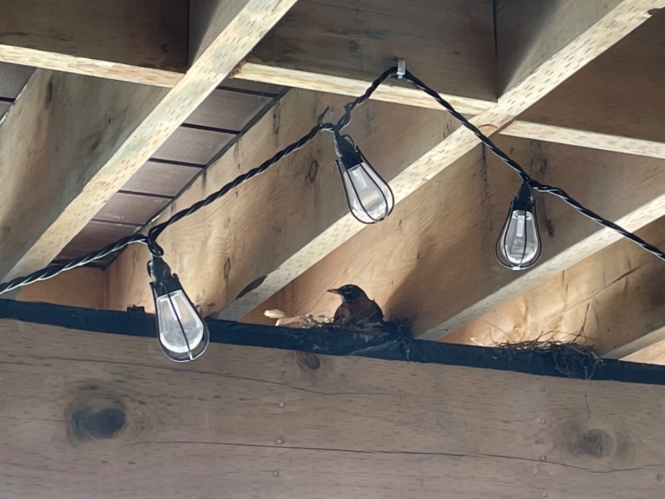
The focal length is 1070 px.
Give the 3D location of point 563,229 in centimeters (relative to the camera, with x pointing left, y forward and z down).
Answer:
(-43, 201, -4)

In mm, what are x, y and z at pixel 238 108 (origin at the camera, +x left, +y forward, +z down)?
(191, 2178, -287)

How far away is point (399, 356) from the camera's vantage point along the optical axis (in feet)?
7.26

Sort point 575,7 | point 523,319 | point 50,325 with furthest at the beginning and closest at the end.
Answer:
point 523,319, point 50,325, point 575,7

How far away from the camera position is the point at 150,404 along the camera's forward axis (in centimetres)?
197

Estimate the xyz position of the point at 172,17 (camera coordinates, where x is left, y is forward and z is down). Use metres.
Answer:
(0.22, 1.47, -0.32)

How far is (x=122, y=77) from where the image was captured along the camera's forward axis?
1.44 metres

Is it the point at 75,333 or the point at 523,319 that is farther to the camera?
the point at 523,319

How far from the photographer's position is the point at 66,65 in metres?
1.40

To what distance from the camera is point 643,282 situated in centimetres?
232

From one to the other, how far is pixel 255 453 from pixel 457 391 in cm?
47

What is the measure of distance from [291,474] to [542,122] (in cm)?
82

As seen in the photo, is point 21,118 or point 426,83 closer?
point 426,83

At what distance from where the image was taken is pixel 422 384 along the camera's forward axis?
220 centimetres

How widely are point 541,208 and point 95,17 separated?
100 cm

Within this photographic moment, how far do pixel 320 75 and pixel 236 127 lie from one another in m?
0.78

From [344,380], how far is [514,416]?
0.39 metres

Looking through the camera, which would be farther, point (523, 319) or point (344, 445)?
point (523, 319)

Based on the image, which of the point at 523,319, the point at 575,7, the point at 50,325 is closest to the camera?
the point at 575,7

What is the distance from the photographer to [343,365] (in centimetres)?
215

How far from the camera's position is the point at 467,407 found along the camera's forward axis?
2215 mm

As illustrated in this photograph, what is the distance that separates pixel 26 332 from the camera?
1932mm

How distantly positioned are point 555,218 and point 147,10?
36.2 inches
